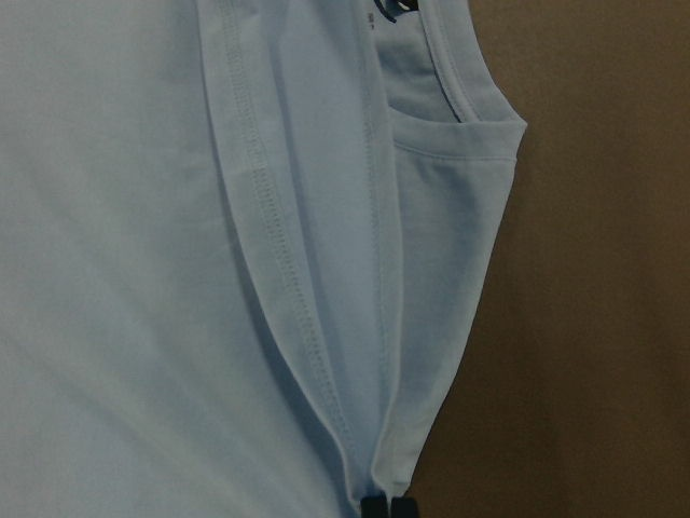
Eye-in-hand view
[request] Need depth of point (157, 207) from the camera. Answer in cm.
[reply] about 24.7 cm
[request] Estimate how far from the lens point (188, 55) is. Answer in cm.
[reply] about 26.9 cm
[request] How far off is point (492, 99) from whoever took this picture? Answer in cm.
[reply] about 24.7 cm
[request] Not the pixel distance, the real one: how far is point (157, 207) from point (113, 267)? Answer in cm.
[reply] about 3.5 cm
[request] Can you tell if point (440, 146) is more than 10 cm away from the camera? Answer yes or no.
[reply] yes
[request] How far apart are point (188, 55) and point (492, 99) in real space, point to point? Answer in cm.
[reply] about 16.2 cm
[request] What's the distance from my viewpoint to point (116, 475)? Answer in cm.
[reply] about 21.4 cm
